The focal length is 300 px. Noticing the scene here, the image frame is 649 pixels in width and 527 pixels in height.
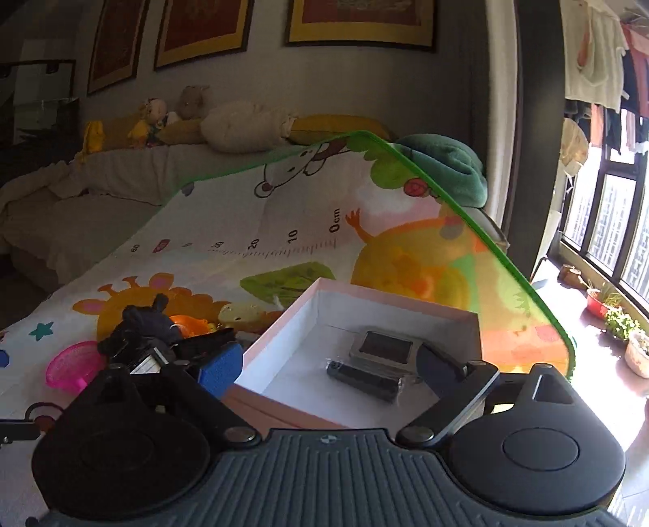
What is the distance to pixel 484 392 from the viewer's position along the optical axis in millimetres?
71

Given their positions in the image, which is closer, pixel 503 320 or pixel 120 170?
pixel 503 320

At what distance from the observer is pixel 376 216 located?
49.0 cm

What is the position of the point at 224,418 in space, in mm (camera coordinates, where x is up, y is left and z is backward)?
(-33, 24, -61)

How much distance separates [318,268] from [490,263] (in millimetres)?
282

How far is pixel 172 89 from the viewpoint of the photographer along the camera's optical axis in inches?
53.32

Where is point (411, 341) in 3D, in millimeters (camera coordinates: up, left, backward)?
(-81, -98, -345)

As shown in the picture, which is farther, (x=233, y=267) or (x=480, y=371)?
(x=233, y=267)

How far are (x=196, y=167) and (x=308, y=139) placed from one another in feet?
1.789

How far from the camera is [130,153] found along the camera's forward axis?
135.5 centimetres

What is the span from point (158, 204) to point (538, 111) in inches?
66.59

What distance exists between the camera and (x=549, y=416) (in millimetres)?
51

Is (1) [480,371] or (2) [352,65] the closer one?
(1) [480,371]

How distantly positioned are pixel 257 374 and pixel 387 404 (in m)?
0.128

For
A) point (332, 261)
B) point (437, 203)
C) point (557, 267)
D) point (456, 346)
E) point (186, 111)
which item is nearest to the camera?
point (456, 346)

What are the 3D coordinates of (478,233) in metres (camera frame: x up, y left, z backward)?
(0.057, -0.221, -0.404)

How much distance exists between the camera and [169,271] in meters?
0.486

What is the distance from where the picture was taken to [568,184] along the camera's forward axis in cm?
251.7

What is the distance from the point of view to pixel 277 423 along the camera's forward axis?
0.639ft

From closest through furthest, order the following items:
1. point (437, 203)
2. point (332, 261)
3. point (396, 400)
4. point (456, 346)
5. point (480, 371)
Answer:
1. point (480, 371)
2. point (396, 400)
3. point (456, 346)
4. point (437, 203)
5. point (332, 261)

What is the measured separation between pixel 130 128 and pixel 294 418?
195.8 centimetres

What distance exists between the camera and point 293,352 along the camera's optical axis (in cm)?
33.7

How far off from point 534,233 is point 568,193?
269.2cm
